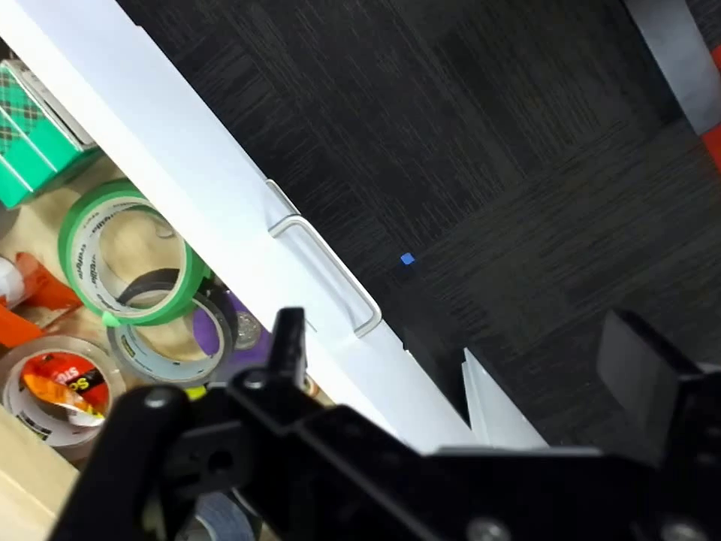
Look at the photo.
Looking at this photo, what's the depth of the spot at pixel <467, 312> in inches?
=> 49.6
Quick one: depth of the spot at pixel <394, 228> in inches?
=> 47.0
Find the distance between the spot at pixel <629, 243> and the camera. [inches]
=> 46.6
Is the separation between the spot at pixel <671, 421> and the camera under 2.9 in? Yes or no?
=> no
